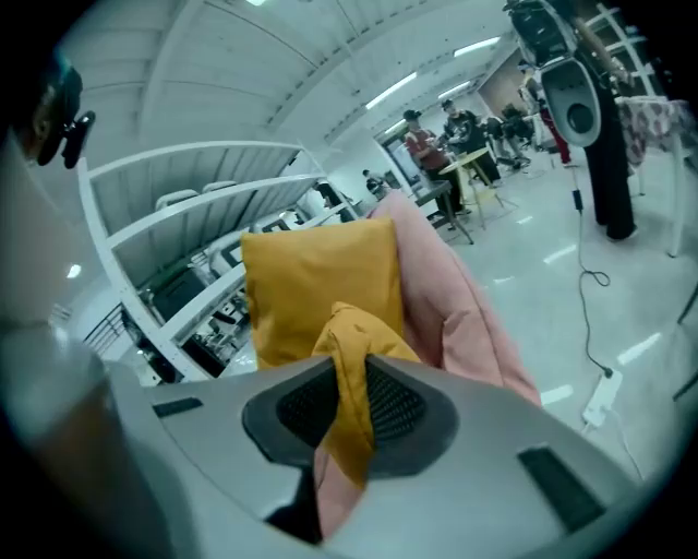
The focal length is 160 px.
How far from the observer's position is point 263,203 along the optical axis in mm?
1256

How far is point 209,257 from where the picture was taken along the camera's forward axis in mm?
752

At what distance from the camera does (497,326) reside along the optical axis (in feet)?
0.632

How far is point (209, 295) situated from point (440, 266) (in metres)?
0.775

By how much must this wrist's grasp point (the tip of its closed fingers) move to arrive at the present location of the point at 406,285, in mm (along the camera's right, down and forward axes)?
(116, -33, 231)

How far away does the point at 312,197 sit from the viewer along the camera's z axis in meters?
2.058

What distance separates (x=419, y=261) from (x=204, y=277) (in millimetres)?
921

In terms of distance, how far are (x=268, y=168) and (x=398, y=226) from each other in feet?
6.169

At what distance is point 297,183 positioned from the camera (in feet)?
4.525

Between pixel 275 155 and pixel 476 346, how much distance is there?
2.022m

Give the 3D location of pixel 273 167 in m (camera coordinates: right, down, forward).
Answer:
(-0.908, -1.213, 1.542)

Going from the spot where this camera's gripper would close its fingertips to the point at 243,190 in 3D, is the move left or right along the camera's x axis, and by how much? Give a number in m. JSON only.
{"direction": "left", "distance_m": 0.660}

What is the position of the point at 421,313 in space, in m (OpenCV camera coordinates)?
(0.138, 0.078, 0.321)

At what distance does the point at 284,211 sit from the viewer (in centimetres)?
181.7

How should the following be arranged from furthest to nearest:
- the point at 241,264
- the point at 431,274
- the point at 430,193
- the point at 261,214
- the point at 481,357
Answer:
1. the point at 261,214
2. the point at 430,193
3. the point at 241,264
4. the point at 431,274
5. the point at 481,357

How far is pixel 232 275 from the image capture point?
0.634 m

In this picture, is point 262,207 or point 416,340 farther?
point 262,207

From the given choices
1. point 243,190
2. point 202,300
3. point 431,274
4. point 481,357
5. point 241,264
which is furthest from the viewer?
point 243,190

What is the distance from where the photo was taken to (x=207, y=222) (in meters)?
0.822

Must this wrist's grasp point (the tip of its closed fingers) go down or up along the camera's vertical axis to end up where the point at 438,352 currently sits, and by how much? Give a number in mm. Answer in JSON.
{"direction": "down", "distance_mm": 108}

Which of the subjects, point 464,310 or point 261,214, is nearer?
point 464,310

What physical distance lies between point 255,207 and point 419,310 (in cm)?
146.7

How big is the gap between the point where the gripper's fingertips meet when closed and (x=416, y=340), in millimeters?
306

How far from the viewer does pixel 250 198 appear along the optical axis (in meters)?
1.011

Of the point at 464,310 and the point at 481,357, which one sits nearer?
the point at 481,357

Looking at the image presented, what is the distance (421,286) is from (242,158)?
5.439ft

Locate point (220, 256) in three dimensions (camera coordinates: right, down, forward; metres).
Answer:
(-0.743, -0.111, 0.768)
